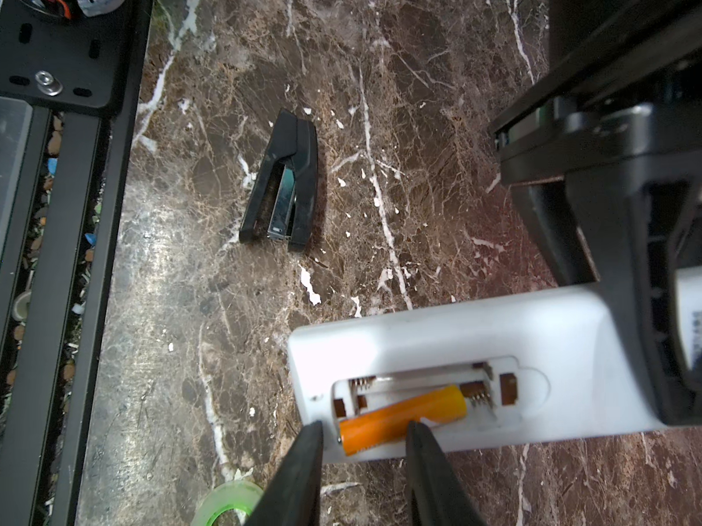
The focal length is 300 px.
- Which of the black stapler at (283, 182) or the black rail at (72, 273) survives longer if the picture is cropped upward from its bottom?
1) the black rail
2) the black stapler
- 2
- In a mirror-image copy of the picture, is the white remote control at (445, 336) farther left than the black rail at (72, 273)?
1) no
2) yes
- 2
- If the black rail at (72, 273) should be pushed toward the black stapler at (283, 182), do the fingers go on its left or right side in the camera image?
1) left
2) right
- 1
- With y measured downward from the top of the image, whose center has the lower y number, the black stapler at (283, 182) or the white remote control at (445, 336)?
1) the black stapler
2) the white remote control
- 1
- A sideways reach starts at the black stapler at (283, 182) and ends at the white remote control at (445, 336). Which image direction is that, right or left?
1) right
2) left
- 1
